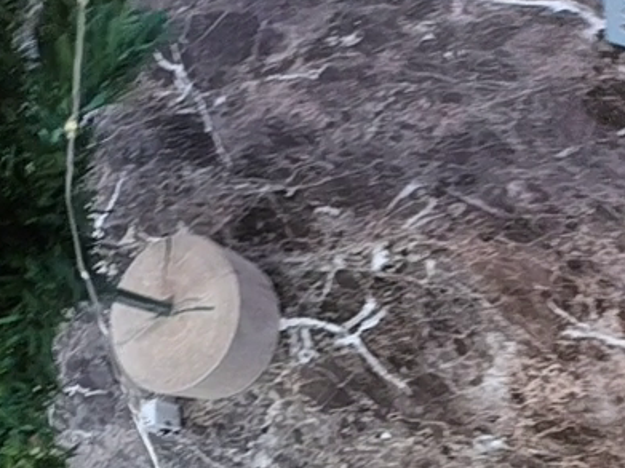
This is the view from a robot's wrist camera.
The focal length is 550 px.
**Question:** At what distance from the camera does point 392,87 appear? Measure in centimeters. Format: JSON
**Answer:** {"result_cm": 35}

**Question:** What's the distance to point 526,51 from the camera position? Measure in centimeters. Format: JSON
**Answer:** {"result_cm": 32}

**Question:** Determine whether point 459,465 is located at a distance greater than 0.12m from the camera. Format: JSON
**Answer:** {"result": true}

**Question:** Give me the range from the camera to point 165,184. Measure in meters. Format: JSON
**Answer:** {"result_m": 0.40}

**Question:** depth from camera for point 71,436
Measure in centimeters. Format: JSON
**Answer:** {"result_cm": 37}

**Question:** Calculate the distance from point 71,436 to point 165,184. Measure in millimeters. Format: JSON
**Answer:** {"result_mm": 207}

